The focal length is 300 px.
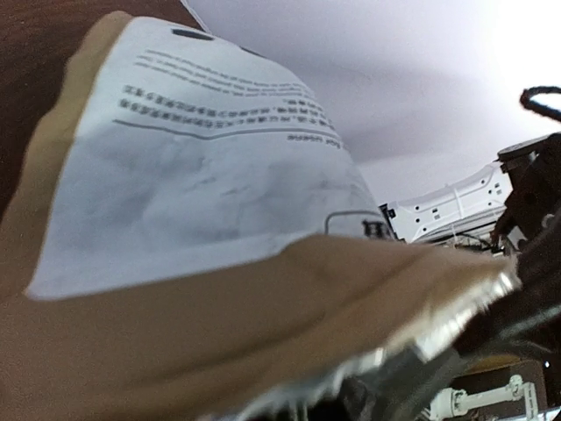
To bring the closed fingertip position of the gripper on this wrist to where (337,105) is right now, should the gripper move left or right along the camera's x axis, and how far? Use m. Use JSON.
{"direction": "right", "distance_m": 0.097}

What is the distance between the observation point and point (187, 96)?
0.08m

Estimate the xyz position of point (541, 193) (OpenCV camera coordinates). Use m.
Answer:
(0.122, -0.013, 0.106)

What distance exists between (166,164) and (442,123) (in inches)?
23.37

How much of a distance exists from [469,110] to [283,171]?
585mm

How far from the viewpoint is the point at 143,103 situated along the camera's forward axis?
7.7cm

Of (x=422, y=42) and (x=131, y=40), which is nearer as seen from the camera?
(x=131, y=40)

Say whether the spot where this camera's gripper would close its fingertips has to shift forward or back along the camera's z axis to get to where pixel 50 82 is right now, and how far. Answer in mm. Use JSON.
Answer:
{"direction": "forward", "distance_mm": 115}

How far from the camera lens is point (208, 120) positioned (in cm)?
8.6

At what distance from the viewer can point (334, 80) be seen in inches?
20.47

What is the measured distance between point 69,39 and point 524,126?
2.601ft

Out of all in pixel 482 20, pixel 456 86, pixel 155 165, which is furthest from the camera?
pixel 456 86

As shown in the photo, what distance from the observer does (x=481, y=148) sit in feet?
1.74

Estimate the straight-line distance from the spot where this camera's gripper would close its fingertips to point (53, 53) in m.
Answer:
0.36

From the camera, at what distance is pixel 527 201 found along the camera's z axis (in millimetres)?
113

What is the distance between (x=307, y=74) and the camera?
0.52 metres

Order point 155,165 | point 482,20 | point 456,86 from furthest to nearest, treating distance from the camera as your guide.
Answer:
point 456,86 > point 482,20 > point 155,165

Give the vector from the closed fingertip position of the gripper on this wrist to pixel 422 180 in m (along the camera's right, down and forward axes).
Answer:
(0.304, -0.142, 0.525)

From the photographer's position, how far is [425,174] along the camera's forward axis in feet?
1.99

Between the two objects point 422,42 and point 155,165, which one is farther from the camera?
point 422,42

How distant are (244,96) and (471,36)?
1.794 ft

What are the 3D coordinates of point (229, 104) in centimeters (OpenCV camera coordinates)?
(-1.9, -3.7, 9.0)

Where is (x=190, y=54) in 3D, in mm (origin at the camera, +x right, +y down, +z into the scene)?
(-34, -57, 88)

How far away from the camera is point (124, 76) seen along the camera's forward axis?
0.08 m

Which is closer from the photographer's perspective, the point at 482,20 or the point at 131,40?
the point at 131,40

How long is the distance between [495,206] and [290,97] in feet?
1.33
